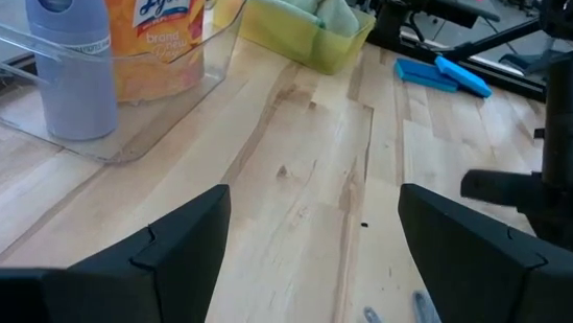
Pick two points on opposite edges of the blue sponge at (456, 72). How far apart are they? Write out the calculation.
Physical size ≈ 11.3 cm
Edges: (436, 61), (491, 93)
Size in pixels = √((491 - 436)² + (93 - 61)²) = 64 px
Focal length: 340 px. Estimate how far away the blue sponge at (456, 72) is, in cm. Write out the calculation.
Depth = focal length × physical size / size in pixels = 340 × 11.3 / 64 = 60.0 cm
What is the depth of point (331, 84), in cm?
51.3
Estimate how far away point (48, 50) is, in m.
0.227
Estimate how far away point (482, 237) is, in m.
0.069
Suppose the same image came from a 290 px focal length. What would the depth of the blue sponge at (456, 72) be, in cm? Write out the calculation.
Depth = focal length × physical size / size in pixels = 290 × 11.3 / 64 = 51.2 cm
